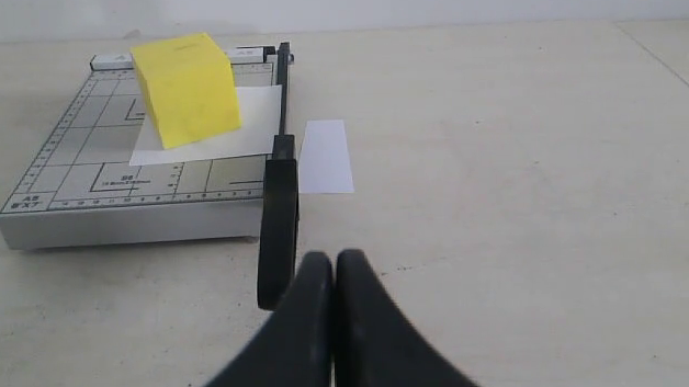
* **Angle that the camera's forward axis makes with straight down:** 49°
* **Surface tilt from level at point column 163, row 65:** 2°
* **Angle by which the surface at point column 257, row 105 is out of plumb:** 90°
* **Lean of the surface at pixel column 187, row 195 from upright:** 89°
